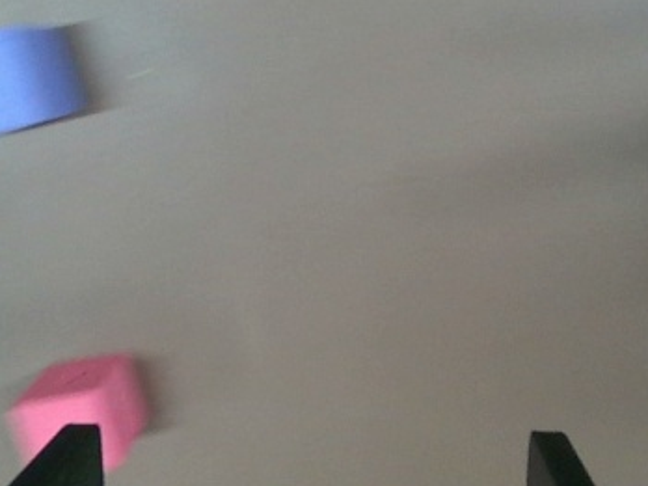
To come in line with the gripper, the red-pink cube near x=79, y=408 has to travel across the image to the right.
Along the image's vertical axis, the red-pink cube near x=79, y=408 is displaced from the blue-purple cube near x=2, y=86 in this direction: down.
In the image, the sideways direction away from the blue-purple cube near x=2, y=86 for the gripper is right.
